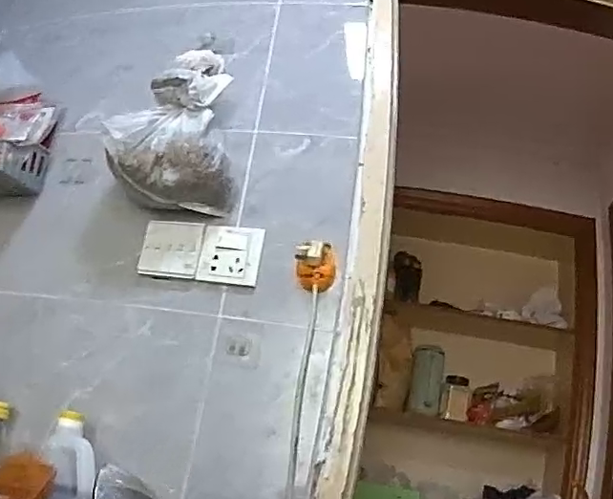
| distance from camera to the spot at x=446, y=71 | 2.0 m |
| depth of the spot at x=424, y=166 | 2.2 m |
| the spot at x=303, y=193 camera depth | 0.8 m |
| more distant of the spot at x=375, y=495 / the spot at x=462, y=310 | The spot at x=462, y=310 |
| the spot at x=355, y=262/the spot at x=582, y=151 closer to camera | The spot at x=355, y=262 |
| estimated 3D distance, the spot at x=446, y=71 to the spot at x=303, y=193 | 1.4 m |
